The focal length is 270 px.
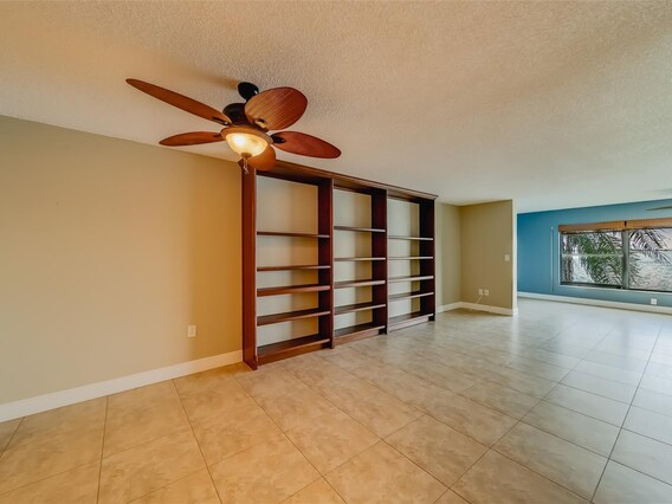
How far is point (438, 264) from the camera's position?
574 centimetres

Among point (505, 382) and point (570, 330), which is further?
point (570, 330)

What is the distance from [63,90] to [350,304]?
370 cm

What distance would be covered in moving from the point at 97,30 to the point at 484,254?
6.40 meters

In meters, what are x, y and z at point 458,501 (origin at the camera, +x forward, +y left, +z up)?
(1.39, -0.64, -1.30)

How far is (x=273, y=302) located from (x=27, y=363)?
83.1 inches

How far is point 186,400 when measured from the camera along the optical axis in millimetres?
2398

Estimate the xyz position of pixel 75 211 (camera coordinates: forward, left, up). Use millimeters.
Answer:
(2404, 2283, 357)

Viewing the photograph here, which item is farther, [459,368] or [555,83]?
[459,368]

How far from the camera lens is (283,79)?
1.67 m

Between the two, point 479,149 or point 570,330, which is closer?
point 479,149

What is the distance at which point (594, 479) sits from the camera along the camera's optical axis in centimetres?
149

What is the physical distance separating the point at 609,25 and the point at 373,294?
12.1ft

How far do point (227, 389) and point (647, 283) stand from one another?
27.3 feet

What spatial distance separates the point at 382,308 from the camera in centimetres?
429

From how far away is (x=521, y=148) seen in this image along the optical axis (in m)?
2.71

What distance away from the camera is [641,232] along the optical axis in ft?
18.8

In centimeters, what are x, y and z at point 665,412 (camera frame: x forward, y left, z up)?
(209, -263, -128)

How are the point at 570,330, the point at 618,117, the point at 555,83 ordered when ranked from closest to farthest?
the point at 555,83
the point at 618,117
the point at 570,330

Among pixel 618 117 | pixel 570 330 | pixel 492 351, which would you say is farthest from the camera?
pixel 570 330

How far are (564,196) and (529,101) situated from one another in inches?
174

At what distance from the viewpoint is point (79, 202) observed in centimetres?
243

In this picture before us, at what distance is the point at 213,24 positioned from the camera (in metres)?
1.27
